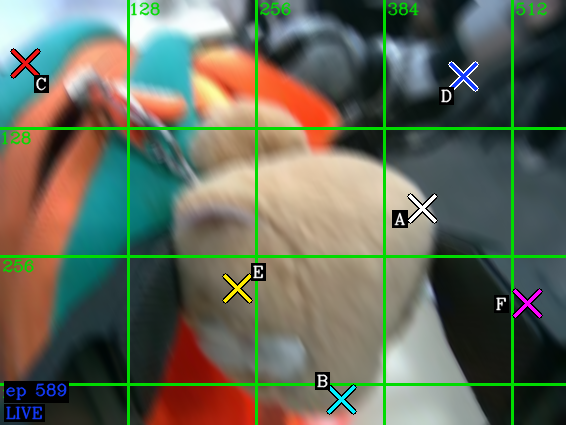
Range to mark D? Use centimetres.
30.6
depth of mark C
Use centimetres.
11.0
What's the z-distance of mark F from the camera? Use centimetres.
6.1
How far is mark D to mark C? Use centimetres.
32.0
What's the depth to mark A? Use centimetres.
8.8
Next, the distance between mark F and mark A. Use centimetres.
3.3
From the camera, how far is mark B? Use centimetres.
8.0
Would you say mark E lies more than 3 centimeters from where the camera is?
yes
